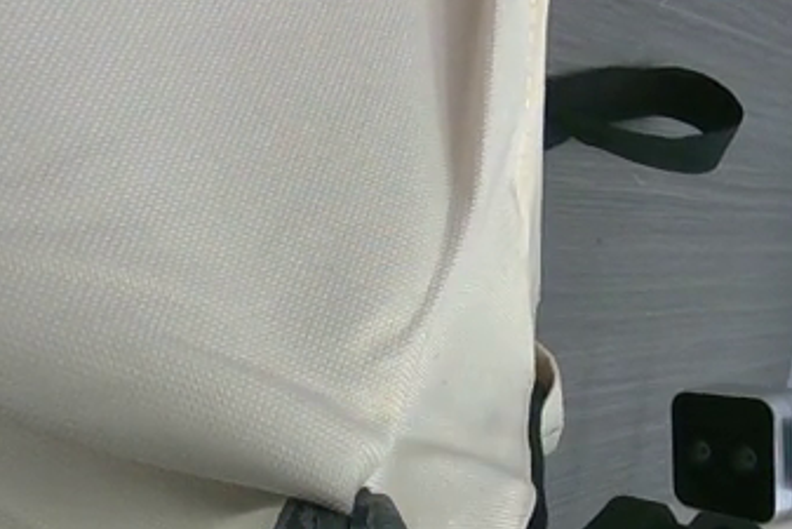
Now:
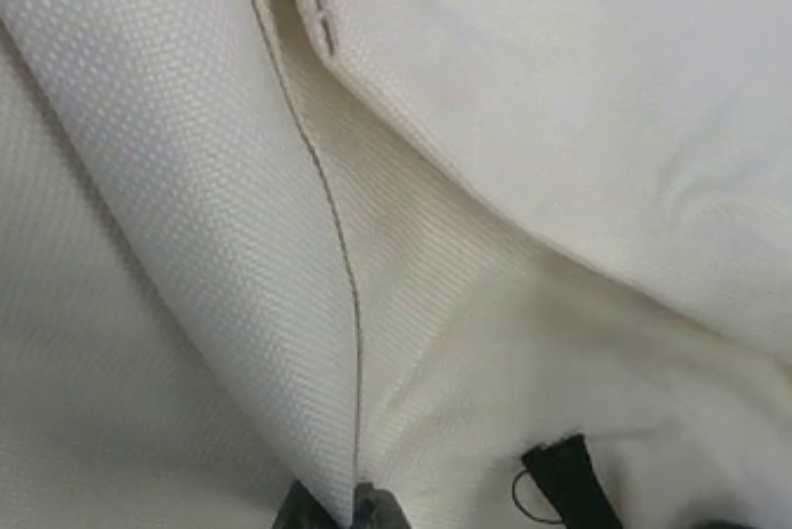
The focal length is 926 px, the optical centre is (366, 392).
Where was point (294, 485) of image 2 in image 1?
moved
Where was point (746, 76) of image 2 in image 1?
[97, 204]
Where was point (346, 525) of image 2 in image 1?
on the gripper
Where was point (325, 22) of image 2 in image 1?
out of view
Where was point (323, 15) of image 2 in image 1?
out of view
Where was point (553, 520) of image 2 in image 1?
out of view
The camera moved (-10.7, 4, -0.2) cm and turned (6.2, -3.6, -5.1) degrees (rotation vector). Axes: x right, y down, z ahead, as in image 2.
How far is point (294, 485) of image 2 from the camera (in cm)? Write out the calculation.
Match in image 1: it moved, so can't triangulate
Estimated depth ≈ 13.9 cm
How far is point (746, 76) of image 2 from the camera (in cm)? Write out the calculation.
Match in image 1: (97, 204)
Lens distortion: small
Corrected for the turn = (97, 204) rotated by (-6.2, 3.6, 5.1) degrees = (176, 289)
Shift in x = 176 - 746 = -570 px
Pixels from centre = 176 - 366 = -190 px
Depth = (focal length · move right - pixels from centre · move ahead) / shift = (926 · (-10.7) - (-190) · (-0.2)) / (-570) = (-9908.2 - 38) / (-570) = -9946.2 / (-570) = 17.4 cm
